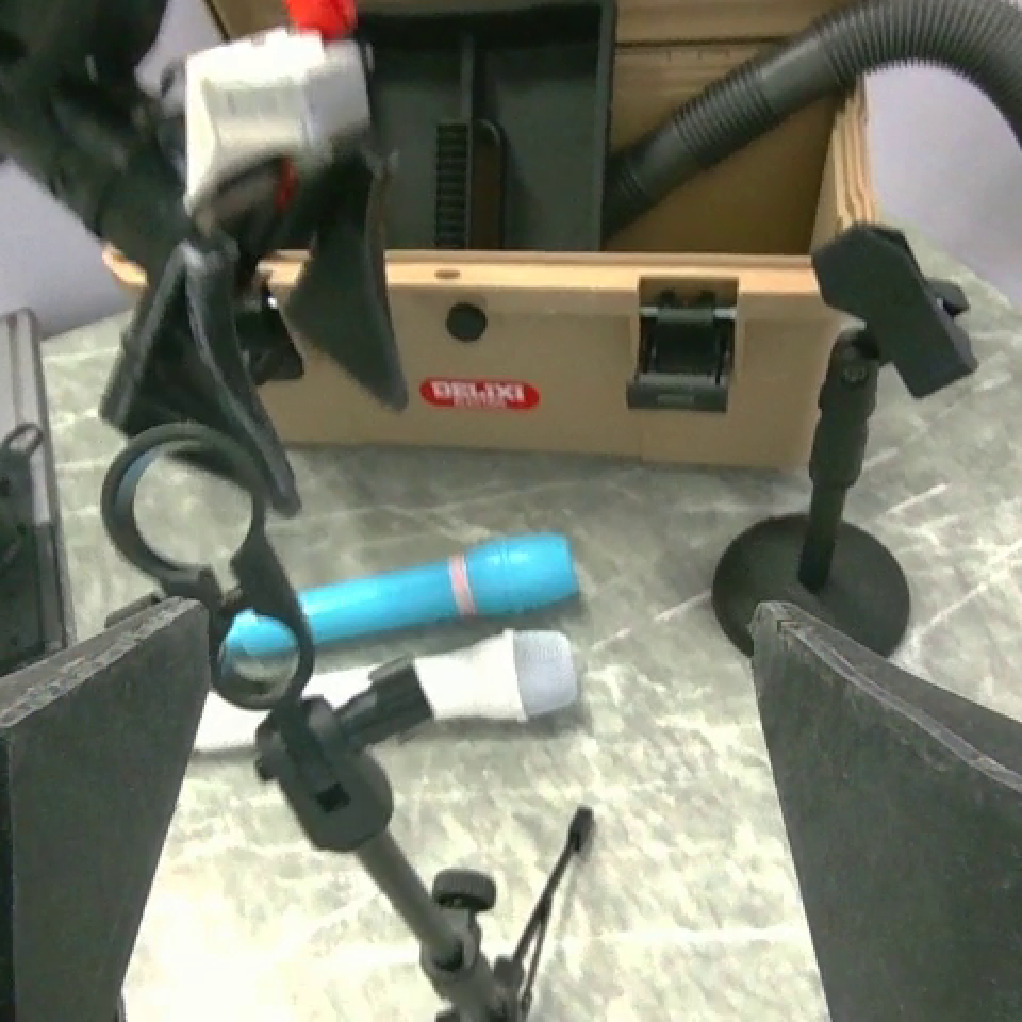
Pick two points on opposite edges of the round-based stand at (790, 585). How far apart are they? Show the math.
True size: about 10.8 cm
Edge pixels: (714, 584), (908, 587)
Size in the image = sqrt((908 - 714)^2 + (587 - 584)^2) = 194 px
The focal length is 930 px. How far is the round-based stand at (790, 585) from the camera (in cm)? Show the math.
Depth = focal length * true size / size in the image = 930 * 10.8 / 194 = 51.8 cm
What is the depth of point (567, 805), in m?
0.481
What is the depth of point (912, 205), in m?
0.754
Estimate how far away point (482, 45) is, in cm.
62.1
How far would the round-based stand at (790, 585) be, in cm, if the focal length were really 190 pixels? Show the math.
Depth = focal length * true size / size in the image = 190 * 10.8 / 194 = 10.6 cm
